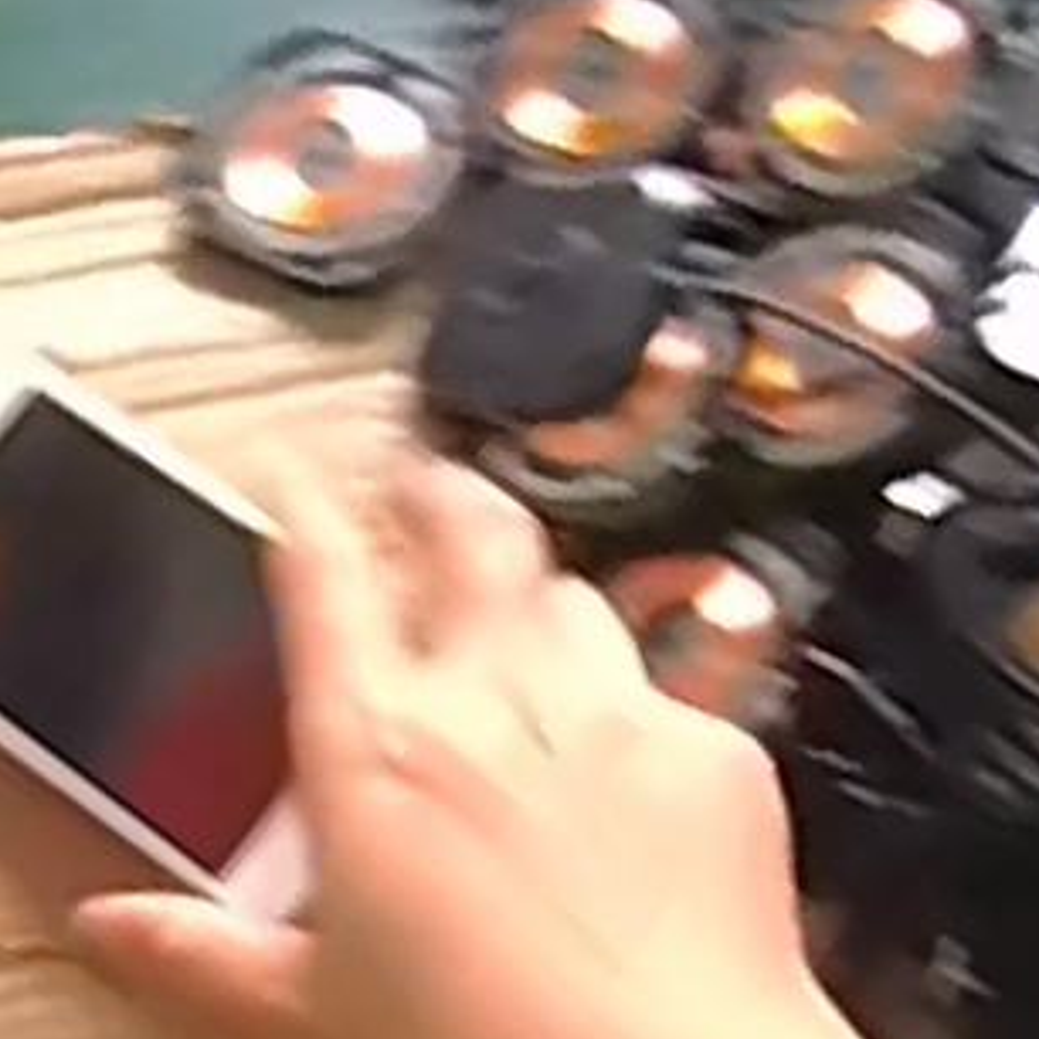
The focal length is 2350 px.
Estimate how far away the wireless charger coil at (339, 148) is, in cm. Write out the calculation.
Edges: (183, 163), (463, 163)
Real size: about 6.2 cm
Size in pixels = 463 - 183 = 280 px
Distance = focal length * real size / size in pixels = 2350 * 6.2 / 280 = 52.0 cm
